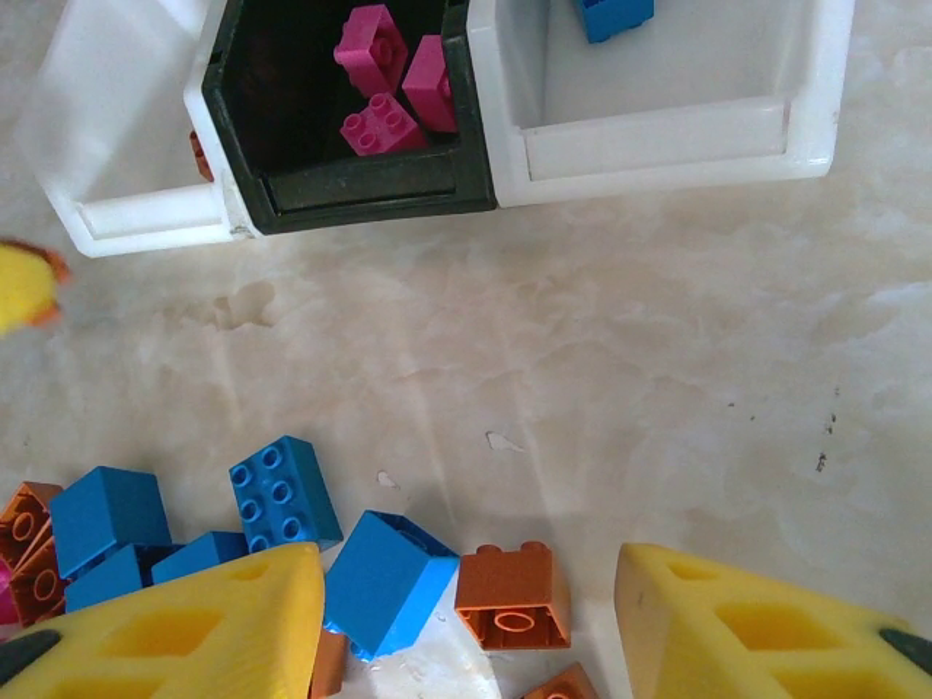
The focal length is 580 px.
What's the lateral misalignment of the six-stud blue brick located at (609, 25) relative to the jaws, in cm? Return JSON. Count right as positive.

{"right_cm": 6.7}

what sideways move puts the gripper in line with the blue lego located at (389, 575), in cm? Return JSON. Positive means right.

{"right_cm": -2.7}

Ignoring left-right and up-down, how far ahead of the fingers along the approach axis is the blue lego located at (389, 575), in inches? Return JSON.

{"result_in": 3.0}

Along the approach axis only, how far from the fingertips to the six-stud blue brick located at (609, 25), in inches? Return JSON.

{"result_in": 9.3}

